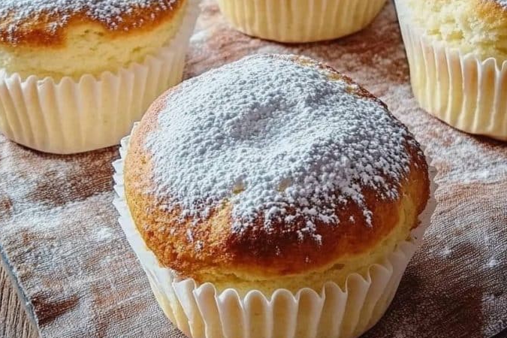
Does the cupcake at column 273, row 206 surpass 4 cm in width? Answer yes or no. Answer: yes
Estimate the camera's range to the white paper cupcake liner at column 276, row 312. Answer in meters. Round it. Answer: 0.28 m or so.
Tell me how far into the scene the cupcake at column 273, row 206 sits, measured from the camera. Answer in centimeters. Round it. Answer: About 28 cm from the camera.
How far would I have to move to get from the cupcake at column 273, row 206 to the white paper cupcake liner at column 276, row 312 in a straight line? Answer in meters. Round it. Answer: approx 0.02 m
